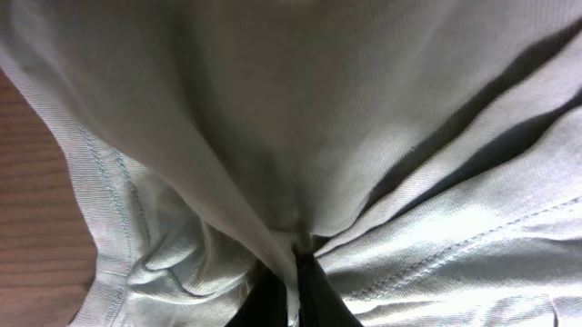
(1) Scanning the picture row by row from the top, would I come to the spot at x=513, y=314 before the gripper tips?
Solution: no
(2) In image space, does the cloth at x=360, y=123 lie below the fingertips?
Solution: no
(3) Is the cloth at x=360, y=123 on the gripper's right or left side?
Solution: right
